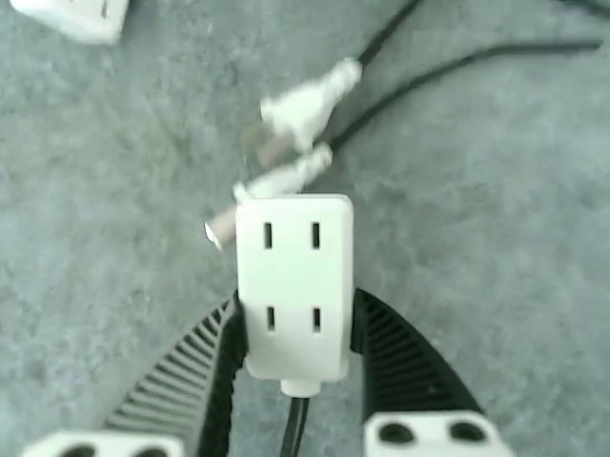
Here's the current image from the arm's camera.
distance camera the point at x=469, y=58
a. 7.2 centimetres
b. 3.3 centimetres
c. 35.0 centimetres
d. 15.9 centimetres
d
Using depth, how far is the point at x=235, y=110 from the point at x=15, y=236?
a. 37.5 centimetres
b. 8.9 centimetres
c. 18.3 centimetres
b
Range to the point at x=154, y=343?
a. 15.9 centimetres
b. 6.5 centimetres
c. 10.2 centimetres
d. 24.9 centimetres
a
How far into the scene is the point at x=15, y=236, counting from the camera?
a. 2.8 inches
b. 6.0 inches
b
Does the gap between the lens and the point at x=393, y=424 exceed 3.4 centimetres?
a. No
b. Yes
b
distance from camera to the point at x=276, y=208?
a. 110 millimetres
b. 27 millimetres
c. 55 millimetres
a
